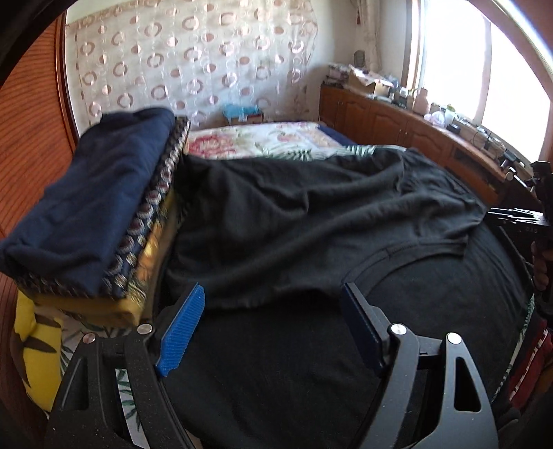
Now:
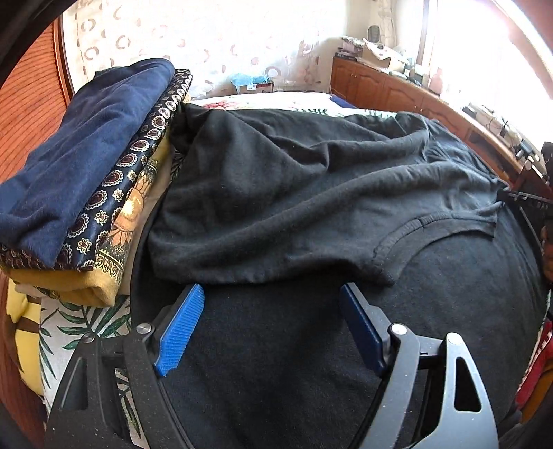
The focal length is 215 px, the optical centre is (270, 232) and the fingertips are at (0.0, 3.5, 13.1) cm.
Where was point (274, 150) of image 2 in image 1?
[262, 201]
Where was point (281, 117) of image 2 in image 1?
[269, 166]
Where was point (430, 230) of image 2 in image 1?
[396, 258]
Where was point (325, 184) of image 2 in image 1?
[305, 227]
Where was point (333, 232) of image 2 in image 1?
[310, 267]
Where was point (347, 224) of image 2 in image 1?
[322, 259]
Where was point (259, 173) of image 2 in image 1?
[251, 221]
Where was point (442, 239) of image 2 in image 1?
[408, 265]
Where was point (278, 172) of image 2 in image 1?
[266, 221]
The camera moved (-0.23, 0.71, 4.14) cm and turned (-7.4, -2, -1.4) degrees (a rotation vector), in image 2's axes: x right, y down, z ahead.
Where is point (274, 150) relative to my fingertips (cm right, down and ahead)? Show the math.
In image 1: (262, 201)
Lens distortion: too large to triangulate
Depth ≈ 15.7 cm
Right of the camera ≈ 0.3 cm
Down from the camera ≈ -6.3 cm
Offset = (right, down, depth) − fingertips = (0.3, -6.3, 15.7) − (0.0, 3.5, 13.1) = (0.3, -9.8, 2.6) cm
Between the fingers? no
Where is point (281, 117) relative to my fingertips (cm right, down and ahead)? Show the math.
In image 1: (269, 166)
Lens distortion: too large to triangulate
Depth ≈ 20.9 cm
Right of the camera ≈ 1.2 cm
Down from the camera ≈ -12.5 cm
Offset = (right, down, depth) − fingertips = (1.2, -12.5, 20.9) − (0.0, 3.5, 13.1) = (1.2, -16.0, 7.8) cm
Between the fingers? no
